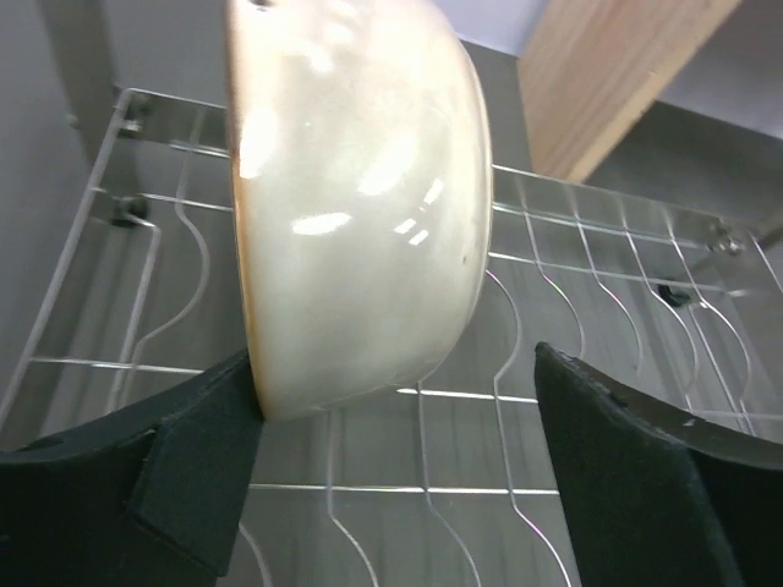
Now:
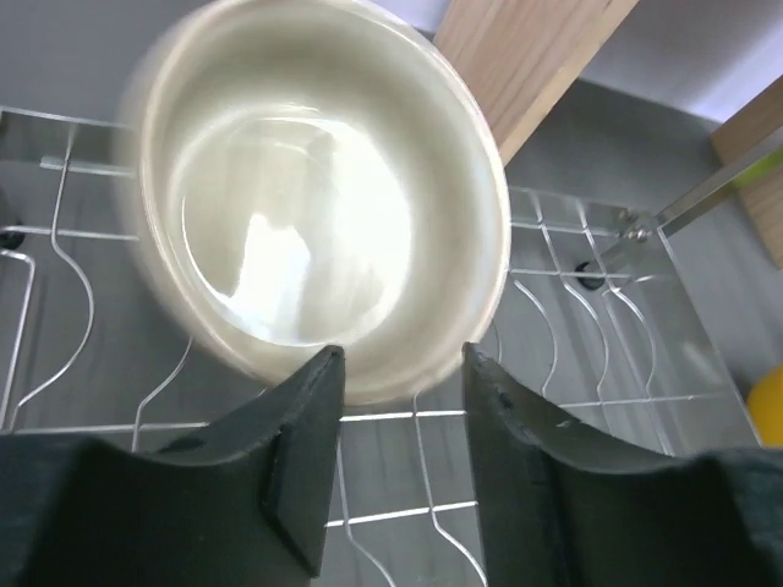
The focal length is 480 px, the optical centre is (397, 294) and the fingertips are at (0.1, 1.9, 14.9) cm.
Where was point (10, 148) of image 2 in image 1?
[148, 130]
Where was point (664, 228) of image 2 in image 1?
[760, 242]
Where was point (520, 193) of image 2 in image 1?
[604, 196]
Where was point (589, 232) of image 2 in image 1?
[676, 243]
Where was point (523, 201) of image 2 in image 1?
[606, 204]
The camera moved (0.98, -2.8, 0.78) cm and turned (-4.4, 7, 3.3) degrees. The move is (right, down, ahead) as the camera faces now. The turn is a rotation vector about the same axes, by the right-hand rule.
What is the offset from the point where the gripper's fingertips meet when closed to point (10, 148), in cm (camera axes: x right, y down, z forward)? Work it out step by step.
Match in image 1: (148, 130)
Lens distortion: small
With the camera's turn undone = (148, 130) rotated by (4.4, -7, -3.3) degrees = (47, 91)
Parallax in y = 91 - 148 = -57 px
Pixels from centre = 91 - 294 = -203 px
Depth = (focal length * move down - pixels from centre * move ahead) / parallax = (480 * (-2.8) - (-203) * 0.78) / (-57) = (-1344 - (-158.34)) / (-57) = -1185.66 / (-57) = 20.8 cm
Right of the camera: about -17.1 cm
Down from the camera: about -6.4 cm
From the fingertips = (right, down, depth) - fingertips = (-17.1, -6.4, 20.8) - (0.1, 1.9, 14.9) = (-17.2, -8.3, 5.9) cm
Between the fingers? no
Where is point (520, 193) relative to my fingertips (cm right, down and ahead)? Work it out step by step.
Match in image 1: (604, 196)
Lens distortion: small
With the camera's turn undone = (604, 196) rotated by (4.4, -7, -3.3) degrees = (534, 152)
Parallax in y = 152 - 193 = -41 px
Pixels from centre = 152 - 294 = -142 px
Depth = (focal length * move down - pixels from centre * move ahead) / parallax = (480 * (-2.8) - (-142) * 0.78) / (-41) = (-1344 - (-110.76)) / (-41) = -1233.24 / (-41) = 30.1 cm
Right of the camera = (x - centre x) * depth / focal length = (520 - 397) * 30.1 / 480 = 7.7 cm
Down from the camera = (y - centre y) * depth / focal length = (193 - 294) * 30.1 / 480 = -6.3 cm
From the fingertips = (right, down, depth) - fingertips = (7.7, -6.3, 30.1) - (0.1, 1.9, 14.9) = (7.6, -8.2, 15.2) cm
Between the fingers? no
